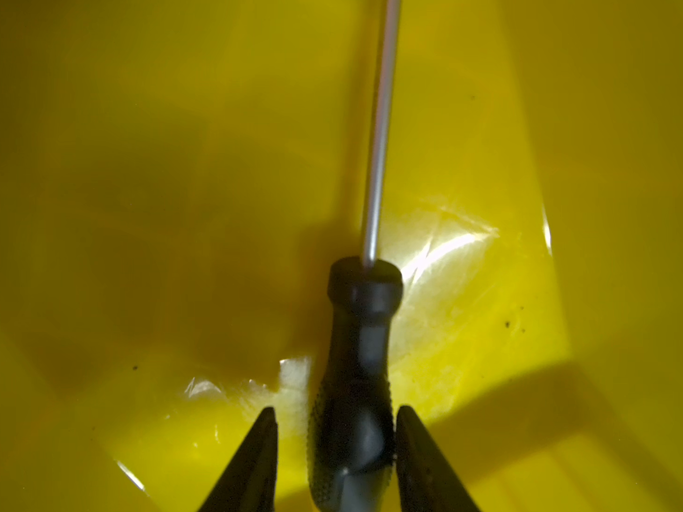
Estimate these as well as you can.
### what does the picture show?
A close-up of a black-handled screwdriver on a shiny yellow surface, between two dark gripper fingers.

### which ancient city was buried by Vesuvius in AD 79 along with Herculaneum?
Pompeii

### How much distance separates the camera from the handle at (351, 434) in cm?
8.3 centimeters

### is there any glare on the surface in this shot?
Yes, there are bright reflections on the shiny surface.

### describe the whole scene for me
A screwdriver with a black handle and a thin metal shaft lies on a glossy yellow surface, with its tip out of frame at the top. Two dark gripper fingers sit on either side of the handle at the bottom. The surface has bright reflections, shadows and a few dark specks.

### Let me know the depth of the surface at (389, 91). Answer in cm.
7.8 centimeters

